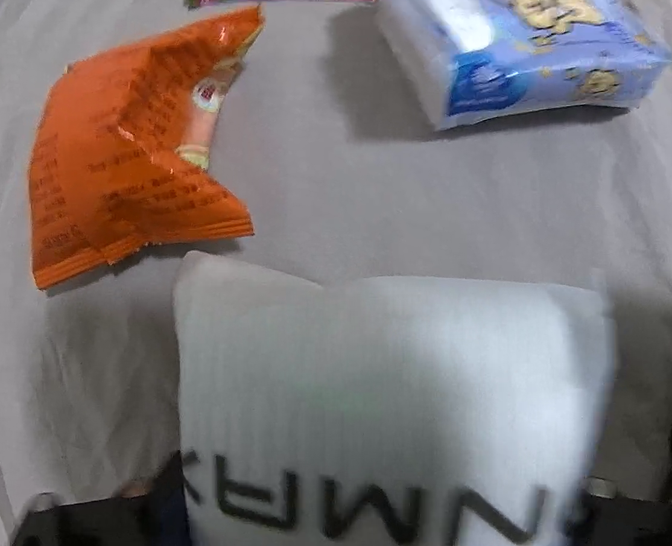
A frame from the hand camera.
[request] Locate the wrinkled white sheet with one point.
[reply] <333, 189>
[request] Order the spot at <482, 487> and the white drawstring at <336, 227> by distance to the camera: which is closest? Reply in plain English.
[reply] This photo doesn't show any white drawstring.
